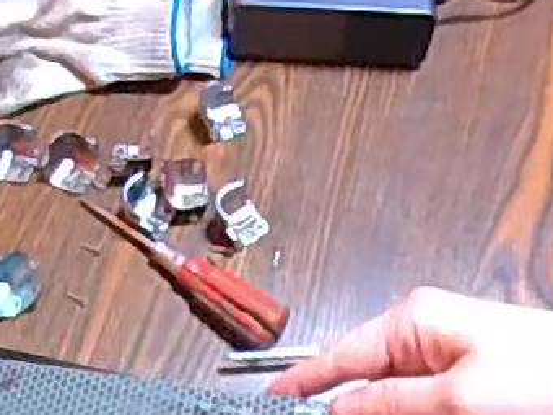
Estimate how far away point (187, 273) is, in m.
0.557
